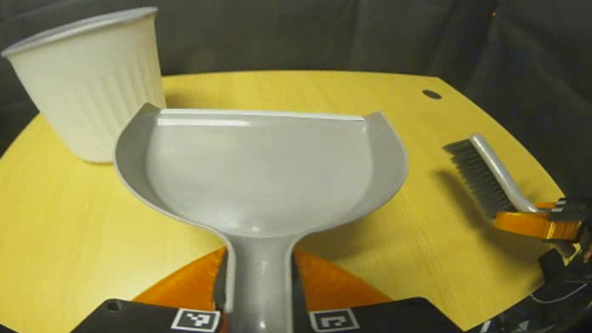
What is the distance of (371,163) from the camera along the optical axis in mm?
193

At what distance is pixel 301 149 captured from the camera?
0.639ft

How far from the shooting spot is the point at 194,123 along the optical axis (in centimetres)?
19.7

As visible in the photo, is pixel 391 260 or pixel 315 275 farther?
pixel 391 260

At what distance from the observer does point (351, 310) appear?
0.077 metres

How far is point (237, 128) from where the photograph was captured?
19.9 centimetres

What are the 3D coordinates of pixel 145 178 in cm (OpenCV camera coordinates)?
(-9.9, 1.0, 16.0)

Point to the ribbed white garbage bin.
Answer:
[90,83]

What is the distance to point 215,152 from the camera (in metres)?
0.187

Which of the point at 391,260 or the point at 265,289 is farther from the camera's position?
the point at 391,260

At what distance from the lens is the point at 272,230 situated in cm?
15.9

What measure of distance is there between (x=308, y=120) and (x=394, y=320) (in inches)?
6.69

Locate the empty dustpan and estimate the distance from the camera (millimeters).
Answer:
[260, 172], 182 millimeters

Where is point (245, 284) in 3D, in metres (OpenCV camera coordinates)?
(-0.021, 0.061, 0.111)

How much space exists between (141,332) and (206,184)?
126mm

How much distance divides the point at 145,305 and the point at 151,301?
0.39 inches

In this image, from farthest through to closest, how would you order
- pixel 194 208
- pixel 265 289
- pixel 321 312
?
1. pixel 194 208
2. pixel 265 289
3. pixel 321 312

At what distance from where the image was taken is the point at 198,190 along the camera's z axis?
169 millimetres

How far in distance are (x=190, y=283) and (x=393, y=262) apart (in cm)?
18.1
